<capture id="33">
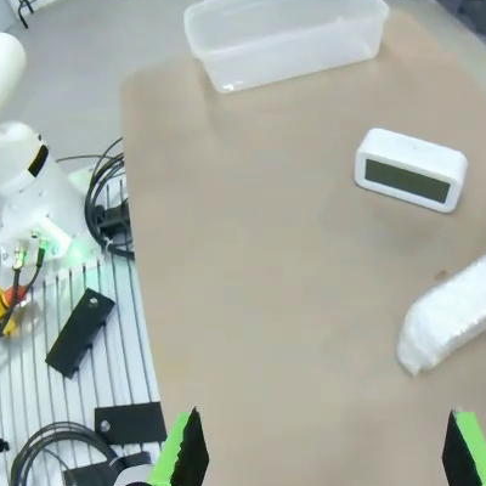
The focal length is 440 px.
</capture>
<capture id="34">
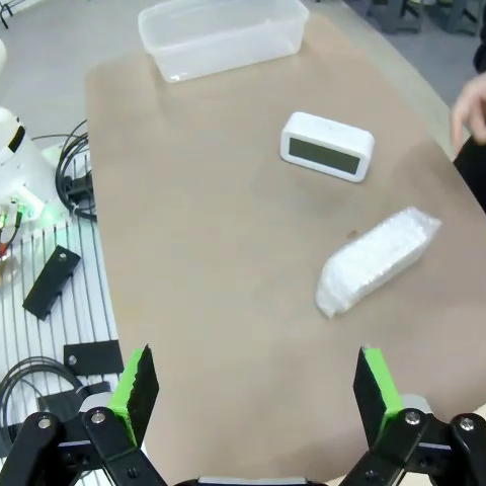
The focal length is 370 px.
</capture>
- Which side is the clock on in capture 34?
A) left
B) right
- B)
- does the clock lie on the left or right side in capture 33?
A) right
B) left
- A)
